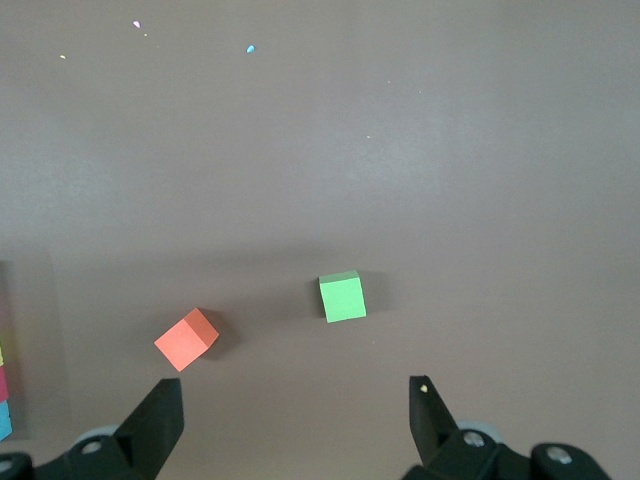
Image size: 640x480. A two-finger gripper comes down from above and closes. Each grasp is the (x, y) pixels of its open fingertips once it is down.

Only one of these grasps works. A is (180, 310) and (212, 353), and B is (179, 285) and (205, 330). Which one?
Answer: A

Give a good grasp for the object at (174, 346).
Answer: [[172, 320], [209, 352]]

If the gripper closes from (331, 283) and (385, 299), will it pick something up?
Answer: No

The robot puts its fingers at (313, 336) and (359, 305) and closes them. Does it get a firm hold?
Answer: No

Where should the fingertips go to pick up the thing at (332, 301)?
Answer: [[317, 300], [368, 289]]

